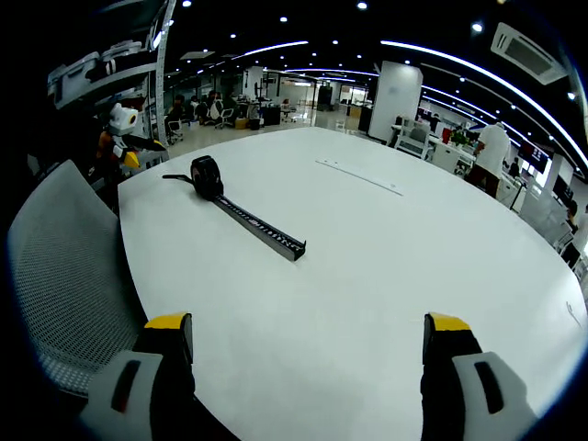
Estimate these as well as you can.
pixel (231, 186) distance from lens ... 44.5 centimeters
depth of pixel (178, 85) ... 400.6 centimeters
Euclidean pixel (196, 357)–pixel (377, 326) ... 21.3 centimeters
closer to viewer pixel (175, 287) vs pixel (310, 343) ... Pixel (310, 343)
true distance pixel (175, 287) to pixel (310, 343) ... 19.2 centimeters
camera range to pixel (196, 357) ... 15.1 centimeters
pixel (377, 326) depth value ... 20.3 centimeters
